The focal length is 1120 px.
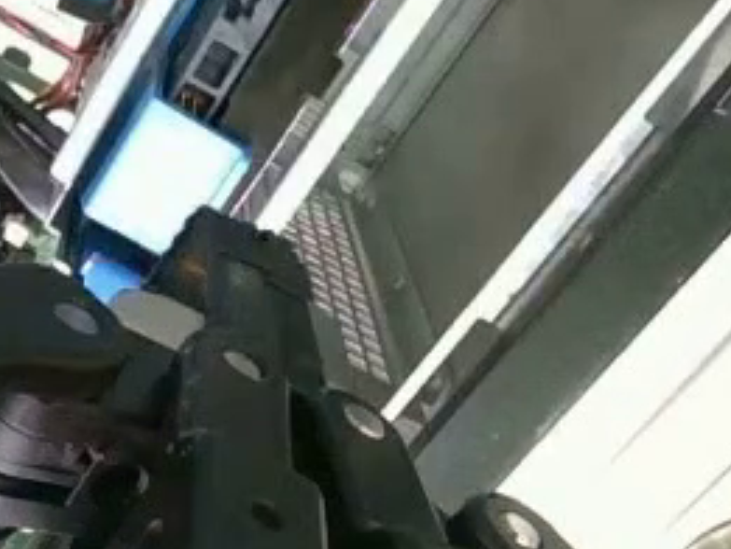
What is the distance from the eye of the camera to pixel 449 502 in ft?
0.735

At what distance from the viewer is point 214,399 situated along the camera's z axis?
105mm

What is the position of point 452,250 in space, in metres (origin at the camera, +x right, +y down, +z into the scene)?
(0.021, -0.006, 0.288)

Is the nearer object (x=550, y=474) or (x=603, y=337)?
(x=603, y=337)

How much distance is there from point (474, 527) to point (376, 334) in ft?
0.524

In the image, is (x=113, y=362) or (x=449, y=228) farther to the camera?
(x=449, y=228)

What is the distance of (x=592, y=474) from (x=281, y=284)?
33.1cm

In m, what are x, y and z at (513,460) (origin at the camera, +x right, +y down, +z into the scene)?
(0.028, 0.036, 0.222)

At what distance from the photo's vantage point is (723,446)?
454mm

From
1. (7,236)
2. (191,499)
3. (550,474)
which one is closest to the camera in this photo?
(191,499)

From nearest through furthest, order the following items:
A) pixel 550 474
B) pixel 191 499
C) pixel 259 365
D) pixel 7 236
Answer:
pixel 191 499
pixel 259 365
pixel 7 236
pixel 550 474

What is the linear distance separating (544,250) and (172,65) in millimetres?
76

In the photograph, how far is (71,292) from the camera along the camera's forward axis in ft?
0.365

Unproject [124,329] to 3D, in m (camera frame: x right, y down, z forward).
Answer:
(-0.025, 0.006, 0.113)

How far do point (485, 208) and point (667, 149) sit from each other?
0.273 ft

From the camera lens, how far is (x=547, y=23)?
0.306 metres

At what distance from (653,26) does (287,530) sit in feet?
0.575

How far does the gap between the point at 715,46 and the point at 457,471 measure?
8.8 centimetres

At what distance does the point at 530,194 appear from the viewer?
26.3 cm

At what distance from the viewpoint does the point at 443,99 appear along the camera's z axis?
35.3 cm

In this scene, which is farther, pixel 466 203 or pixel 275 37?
pixel 466 203

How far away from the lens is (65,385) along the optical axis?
0.103m

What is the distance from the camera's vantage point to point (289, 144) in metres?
0.210
